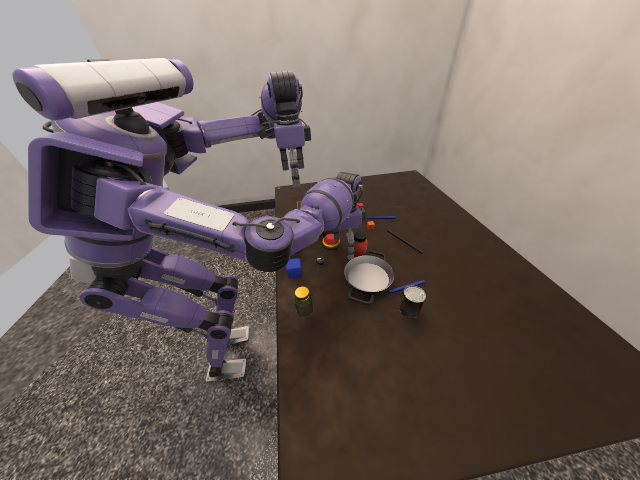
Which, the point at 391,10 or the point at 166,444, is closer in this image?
the point at 166,444

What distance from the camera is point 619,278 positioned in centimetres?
117.2

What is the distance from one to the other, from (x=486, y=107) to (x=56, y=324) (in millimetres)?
3522

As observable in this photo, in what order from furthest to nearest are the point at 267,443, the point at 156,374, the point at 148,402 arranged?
the point at 156,374, the point at 148,402, the point at 267,443

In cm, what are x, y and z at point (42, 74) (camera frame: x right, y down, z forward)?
(-46.9, -28.0, 38.7)

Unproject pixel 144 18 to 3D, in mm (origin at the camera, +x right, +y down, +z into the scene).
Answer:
(-1224, -1544, 1598)

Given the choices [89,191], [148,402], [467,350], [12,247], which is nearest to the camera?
[89,191]

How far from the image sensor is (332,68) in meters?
1.94

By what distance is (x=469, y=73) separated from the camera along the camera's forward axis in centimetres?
190.7

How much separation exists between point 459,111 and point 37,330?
3674mm

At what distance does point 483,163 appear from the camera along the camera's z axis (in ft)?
6.21

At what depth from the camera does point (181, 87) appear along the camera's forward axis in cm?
59.8

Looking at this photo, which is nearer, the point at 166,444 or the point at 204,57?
the point at 166,444

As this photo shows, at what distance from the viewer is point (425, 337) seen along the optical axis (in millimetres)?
622

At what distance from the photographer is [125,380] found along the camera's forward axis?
1276 millimetres

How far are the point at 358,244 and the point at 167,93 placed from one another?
69.4cm

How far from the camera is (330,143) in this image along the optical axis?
2.32 meters

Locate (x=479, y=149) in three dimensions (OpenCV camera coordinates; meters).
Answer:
(1.332, -0.756, 1.914)

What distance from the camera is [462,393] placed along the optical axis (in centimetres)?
51.8

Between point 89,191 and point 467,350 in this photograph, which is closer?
point 89,191

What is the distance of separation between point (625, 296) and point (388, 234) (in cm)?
130.7

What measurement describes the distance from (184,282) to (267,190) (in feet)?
5.56

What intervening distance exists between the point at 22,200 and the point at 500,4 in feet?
14.30
